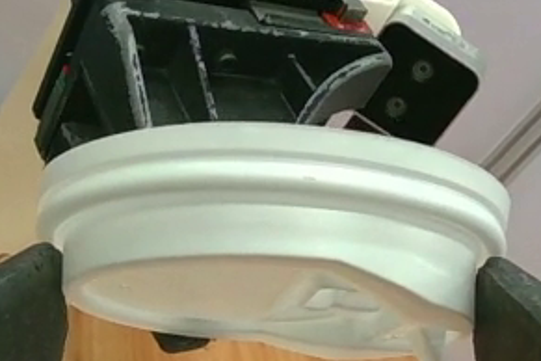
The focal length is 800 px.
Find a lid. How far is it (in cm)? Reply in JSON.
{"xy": [274, 216], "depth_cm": 11.4}
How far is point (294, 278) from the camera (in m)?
0.120
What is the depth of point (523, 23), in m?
0.852
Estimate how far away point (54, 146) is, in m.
0.224
